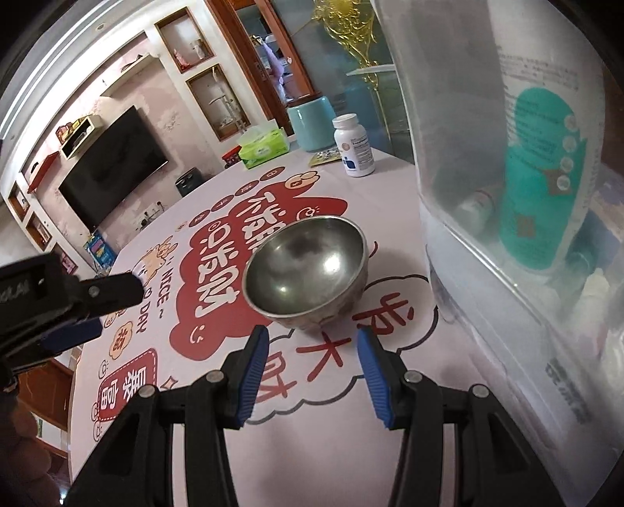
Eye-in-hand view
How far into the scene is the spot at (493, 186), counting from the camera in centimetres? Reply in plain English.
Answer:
About 8.3 centimeters from the camera.
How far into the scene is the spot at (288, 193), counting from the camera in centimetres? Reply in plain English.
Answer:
About 40.9 centimeters from the camera.
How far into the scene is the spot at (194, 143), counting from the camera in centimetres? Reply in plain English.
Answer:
About 154.8 centimeters from the camera.
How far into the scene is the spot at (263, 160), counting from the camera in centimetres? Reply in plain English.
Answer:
About 59.1 centimeters from the camera.
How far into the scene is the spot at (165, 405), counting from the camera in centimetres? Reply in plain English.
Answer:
About 6.3 centimeters from the camera.
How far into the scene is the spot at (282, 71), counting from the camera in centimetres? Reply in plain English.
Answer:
About 106.0 centimeters from the camera.
